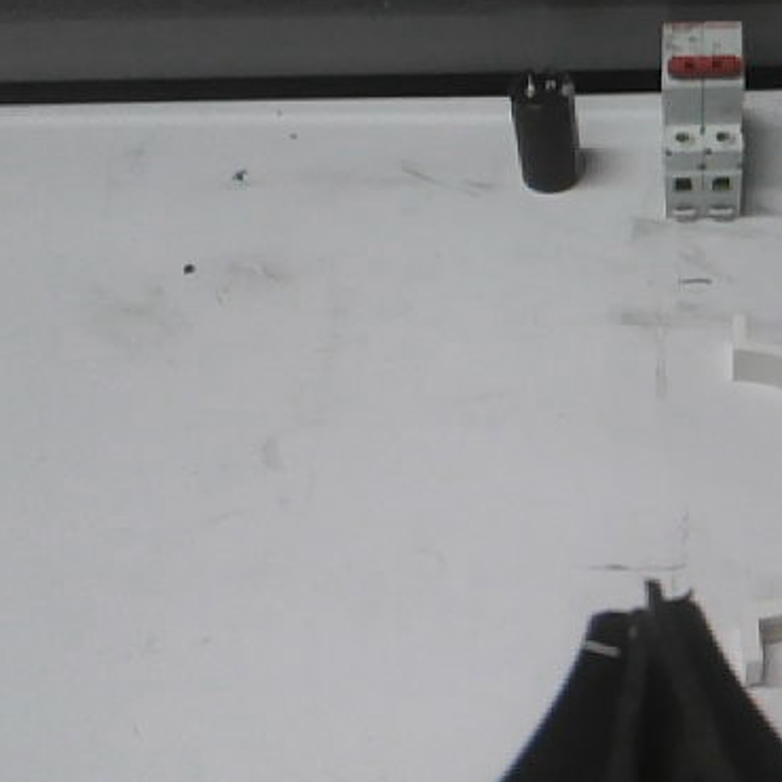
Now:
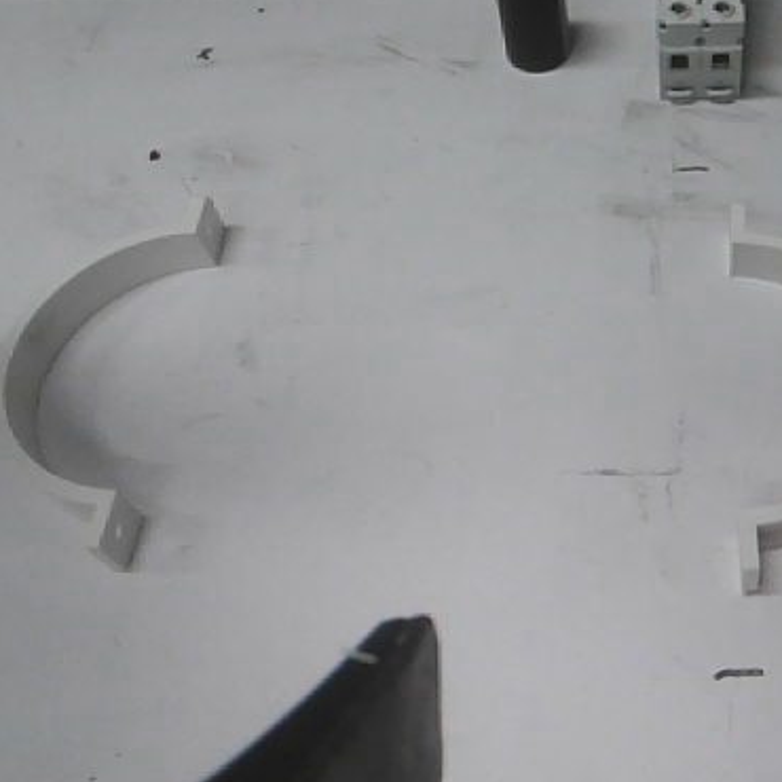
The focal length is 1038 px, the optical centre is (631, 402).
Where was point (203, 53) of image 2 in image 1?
[238, 175]
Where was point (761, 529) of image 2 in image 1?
[763, 623]
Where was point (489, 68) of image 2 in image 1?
[506, 189]
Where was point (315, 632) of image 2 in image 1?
[329, 725]
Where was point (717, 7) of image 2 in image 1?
[718, 136]
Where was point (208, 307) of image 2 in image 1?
[235, 410]
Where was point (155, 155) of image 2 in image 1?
[190, 268]
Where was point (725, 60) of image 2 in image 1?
[726, 183]
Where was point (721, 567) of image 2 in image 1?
hidden
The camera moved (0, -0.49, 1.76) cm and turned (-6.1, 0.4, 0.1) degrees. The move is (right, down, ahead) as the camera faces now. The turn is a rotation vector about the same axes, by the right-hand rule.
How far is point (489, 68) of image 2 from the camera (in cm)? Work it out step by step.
In image 1: (506, 189)
Lens distortion: small
Corrected for the turn = (506, 189) rotated by (6.1, -0.4, -0.1) degrees = (495, 71)
Shift in x = 495 - 489 = 6 px, too small to triangulate
Depth ≈ 47.5 cm
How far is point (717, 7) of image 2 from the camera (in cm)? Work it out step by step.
In image 1: (718, 136)
Lens distortion: small
Corrected for the turn = (718, 136) rotated by (6.1, -0.4, -0.1) degrees = (713, 14)
Shift in y = 14 - 7 = 7 px, too small to triangulate
Depth ≈ 42.3 cm
